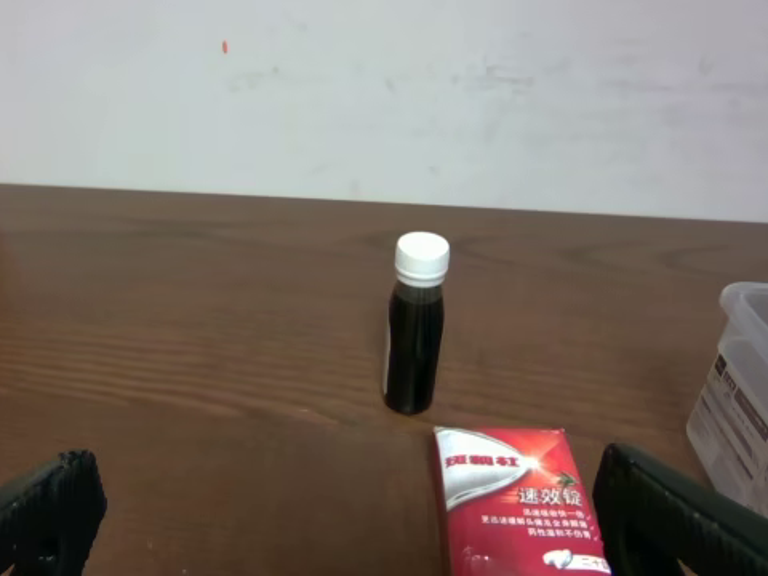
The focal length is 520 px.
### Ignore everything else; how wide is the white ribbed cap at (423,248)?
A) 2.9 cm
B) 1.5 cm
A

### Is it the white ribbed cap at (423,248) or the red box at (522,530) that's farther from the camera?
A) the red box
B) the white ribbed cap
B

